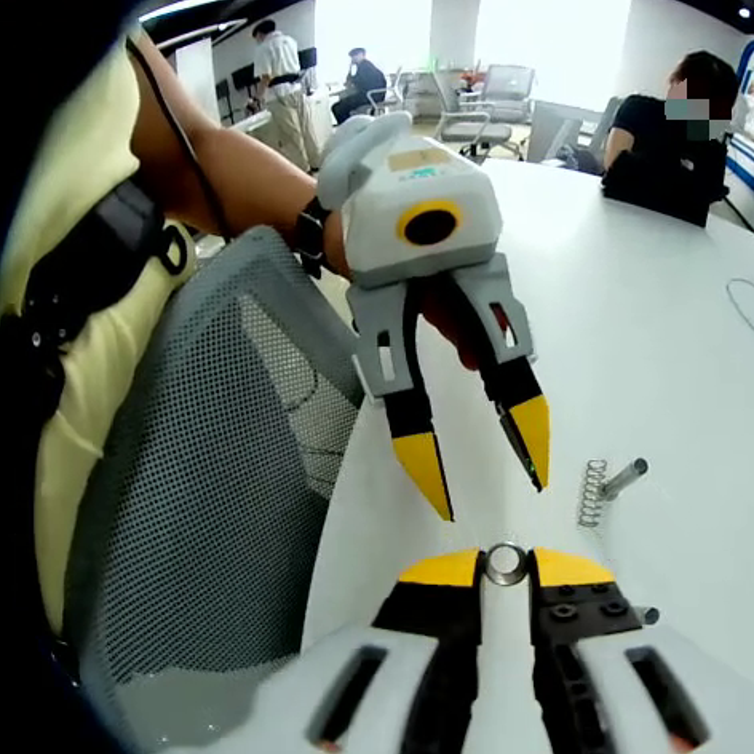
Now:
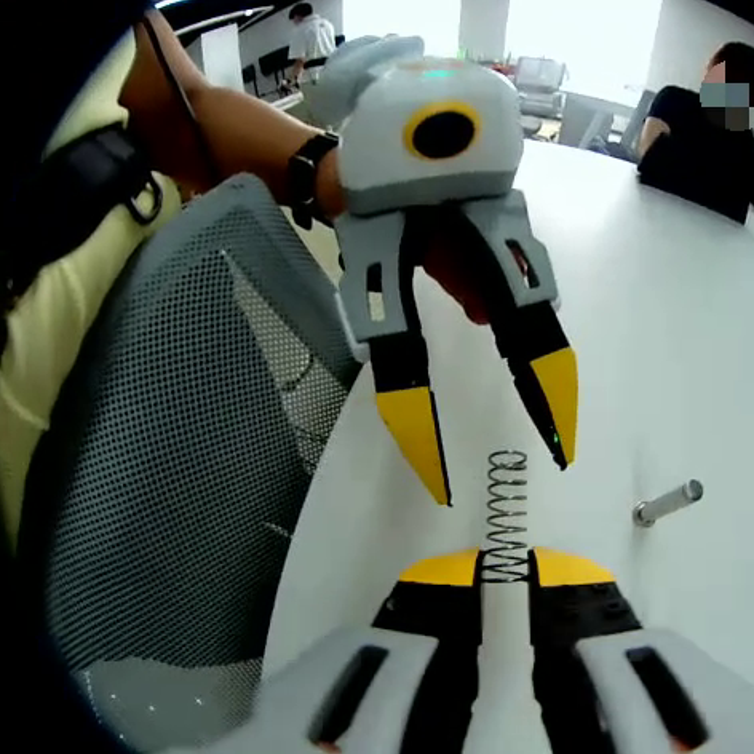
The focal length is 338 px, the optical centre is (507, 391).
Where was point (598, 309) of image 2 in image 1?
[565, 323]
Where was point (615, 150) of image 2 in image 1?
[584, 156]
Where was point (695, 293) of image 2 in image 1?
[654, 301]
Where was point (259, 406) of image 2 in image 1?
[285, 424]
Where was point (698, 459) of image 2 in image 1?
[656, 446]
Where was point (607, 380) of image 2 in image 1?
[574, 385]
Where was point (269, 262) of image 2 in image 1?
[286, 302]
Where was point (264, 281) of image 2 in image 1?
[283, 318]
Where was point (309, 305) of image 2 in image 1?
[321, 336]
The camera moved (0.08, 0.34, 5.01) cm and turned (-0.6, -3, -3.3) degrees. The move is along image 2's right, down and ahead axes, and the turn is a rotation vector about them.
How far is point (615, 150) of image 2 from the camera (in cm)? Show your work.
In image 1: (584, 156)
Lens distortion: too large to triangulate
Depth by eye ~ 94.7 cm
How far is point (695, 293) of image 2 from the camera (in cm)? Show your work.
In image 1: (654, 301)
Lens distortion: too large to triangulate
Depth by eye ~ 31.6 cm
